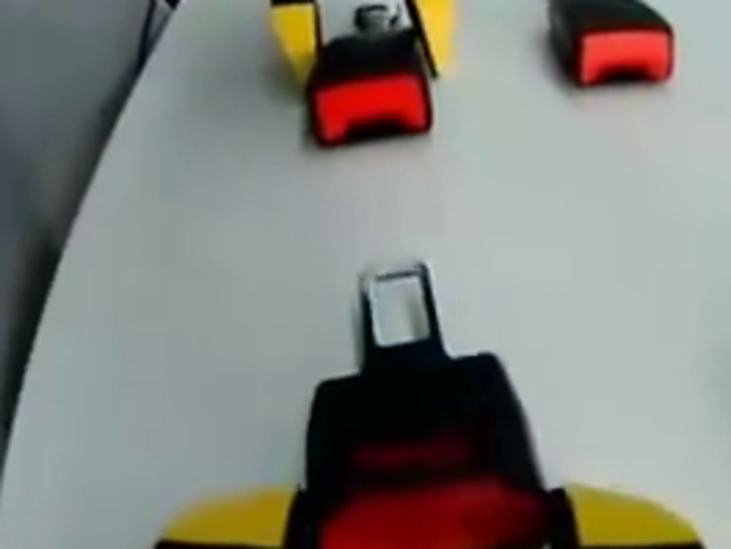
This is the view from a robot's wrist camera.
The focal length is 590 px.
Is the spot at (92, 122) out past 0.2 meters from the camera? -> yes
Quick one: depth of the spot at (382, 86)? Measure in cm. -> 22.4 centimeters
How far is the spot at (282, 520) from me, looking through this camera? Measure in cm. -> 9.9 centimeters
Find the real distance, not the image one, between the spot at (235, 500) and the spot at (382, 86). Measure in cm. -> 17.1 centimeters
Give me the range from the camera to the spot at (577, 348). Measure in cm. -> 15.5 centimeters
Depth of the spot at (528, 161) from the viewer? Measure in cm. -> 21.5 centimeters
